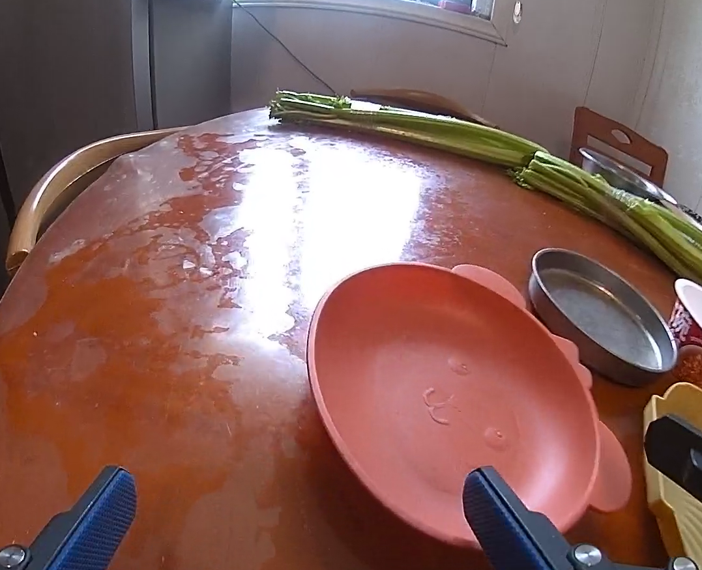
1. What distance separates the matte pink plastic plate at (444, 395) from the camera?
Looks like 18.2 centimeters.
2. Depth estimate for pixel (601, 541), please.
Pixel (601, 541) sits about 13.1 centimeters away.
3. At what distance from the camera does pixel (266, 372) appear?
Depth: 18.1 centimeters.
